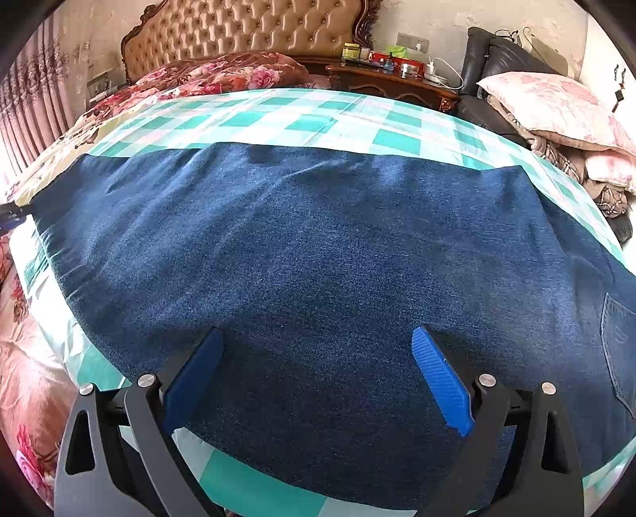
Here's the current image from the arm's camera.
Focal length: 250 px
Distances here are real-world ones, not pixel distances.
Straight-line distance, the point at [261, 160] to the point at [403, 275]: 152 millimetres.
The distance between the lens and the point at [497, 113] is 547 millimetres.
Out of the point at [261, 160] and the point at [198, 129], the one further from the camera is the point at [198, 129].
Checking the point at [168, 247] against the point at [504, 199], the farther from the camera turns out to be the point at [504, 199].
The point at [403, 275] sits 128 millimetres from the camera.
The point at [314, 272] has a depth from the camera of 129 millimetres.
